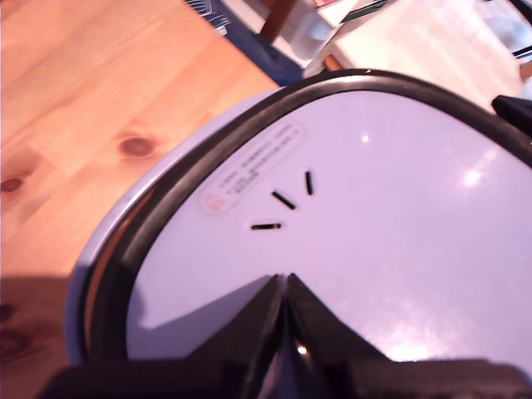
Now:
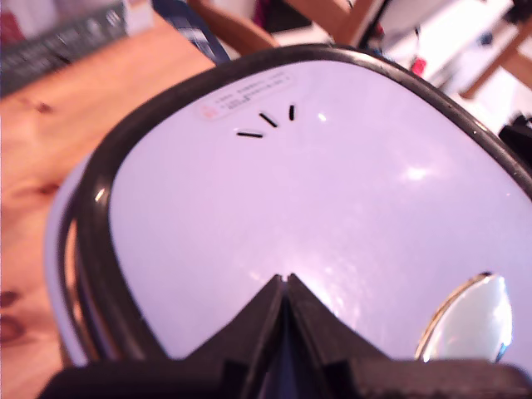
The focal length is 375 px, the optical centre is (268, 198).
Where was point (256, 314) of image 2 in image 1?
on the gripper
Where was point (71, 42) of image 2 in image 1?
out of view
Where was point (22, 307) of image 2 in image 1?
[23, 318]
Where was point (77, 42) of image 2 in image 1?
out of view
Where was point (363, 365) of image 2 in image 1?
on the gripper
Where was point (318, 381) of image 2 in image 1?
on the gripper
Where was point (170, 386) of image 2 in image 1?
on the gripper
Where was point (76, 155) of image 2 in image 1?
[30, 138]
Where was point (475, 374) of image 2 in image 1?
on the gripper
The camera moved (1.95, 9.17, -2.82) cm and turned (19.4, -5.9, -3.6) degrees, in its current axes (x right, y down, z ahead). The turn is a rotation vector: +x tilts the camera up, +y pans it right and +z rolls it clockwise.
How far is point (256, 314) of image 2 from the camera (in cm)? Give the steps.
Match in image 1: it moves with the camera, so can't triangulate
Estimated depth ≈ 10.0 cm
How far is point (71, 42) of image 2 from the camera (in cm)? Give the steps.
Match in image 1: out of view, so can't triangulate
Estimated depth ≈ 42.8 cm
